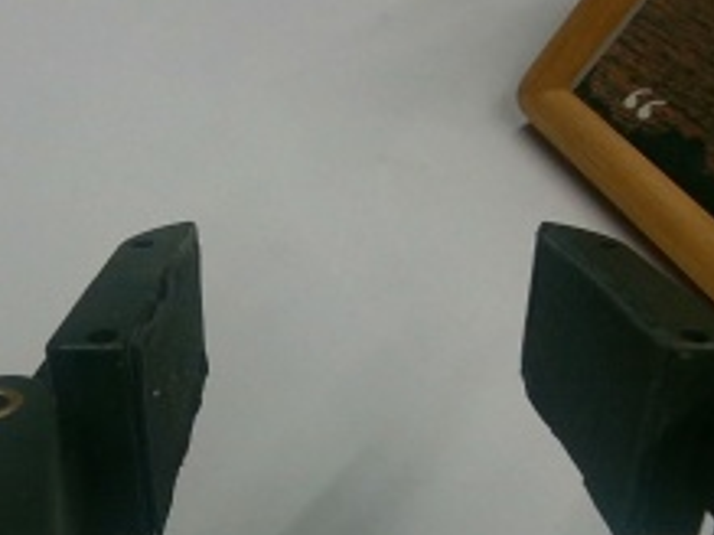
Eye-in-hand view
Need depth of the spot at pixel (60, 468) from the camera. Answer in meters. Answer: 0.065 m, roughly.
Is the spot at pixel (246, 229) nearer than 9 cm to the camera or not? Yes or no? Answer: No
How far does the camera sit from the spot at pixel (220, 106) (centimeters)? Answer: The depth is 21.8 cm.
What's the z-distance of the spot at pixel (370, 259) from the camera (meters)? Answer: 0.184 m.
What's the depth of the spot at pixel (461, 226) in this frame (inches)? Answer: About 7.8 in from the camera.
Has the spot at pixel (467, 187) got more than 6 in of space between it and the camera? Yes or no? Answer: Yes
